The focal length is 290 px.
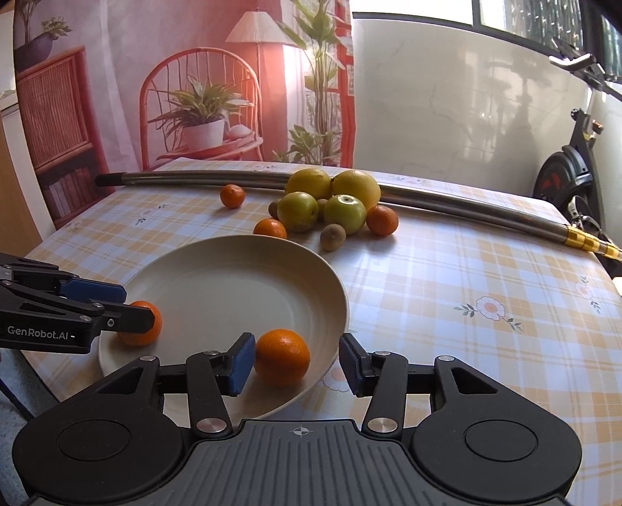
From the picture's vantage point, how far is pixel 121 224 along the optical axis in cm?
39.6

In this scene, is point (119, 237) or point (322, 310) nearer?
point (322, 310)

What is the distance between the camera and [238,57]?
72.2cm

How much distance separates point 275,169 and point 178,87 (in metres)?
0.47

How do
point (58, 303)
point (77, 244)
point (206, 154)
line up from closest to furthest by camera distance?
1. point (58, 303)
2. point (77, 244)
3. point (206, 154)

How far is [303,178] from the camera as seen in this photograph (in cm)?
35.8

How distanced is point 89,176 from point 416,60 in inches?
54.90

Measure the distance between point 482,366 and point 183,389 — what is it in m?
0.20

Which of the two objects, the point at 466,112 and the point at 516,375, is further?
the point at 466,112

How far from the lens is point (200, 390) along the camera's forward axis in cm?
7.2

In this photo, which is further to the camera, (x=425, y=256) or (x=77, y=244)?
(x=77, y=244)

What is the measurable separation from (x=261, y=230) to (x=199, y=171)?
26.8 cm

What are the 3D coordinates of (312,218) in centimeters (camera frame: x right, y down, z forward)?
(1.6, -6.1, 32.4)

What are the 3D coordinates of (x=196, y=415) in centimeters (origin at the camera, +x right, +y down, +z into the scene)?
(-2.5, 3.5, 6.1)

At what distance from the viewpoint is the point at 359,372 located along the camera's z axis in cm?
9.5

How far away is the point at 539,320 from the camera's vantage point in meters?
0.20

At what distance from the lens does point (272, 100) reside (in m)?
0.89

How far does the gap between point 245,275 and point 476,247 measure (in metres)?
0.27

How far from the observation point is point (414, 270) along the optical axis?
0.27 m

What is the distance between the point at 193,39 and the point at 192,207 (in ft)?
2.05

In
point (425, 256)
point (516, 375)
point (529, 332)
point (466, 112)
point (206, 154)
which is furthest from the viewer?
point (466, 112)

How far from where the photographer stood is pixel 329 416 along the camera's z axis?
0.17 meters

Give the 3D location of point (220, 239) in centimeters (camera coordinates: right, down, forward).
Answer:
(-7.8, -3.2, 28.4)
